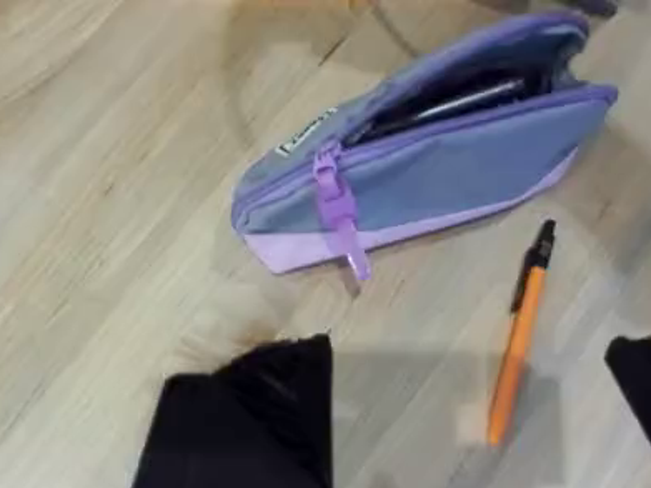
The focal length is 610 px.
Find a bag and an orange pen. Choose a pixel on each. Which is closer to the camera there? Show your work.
Bag: at (425, 149), depth ≈ 30.3 cm
Orange pen: at (521, 335), depth ≈ 37.7 cm
Depths: 30.3 < 37.7
Closer: bag
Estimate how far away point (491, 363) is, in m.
0.380
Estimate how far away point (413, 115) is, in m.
0.338
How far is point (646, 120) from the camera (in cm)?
41.0
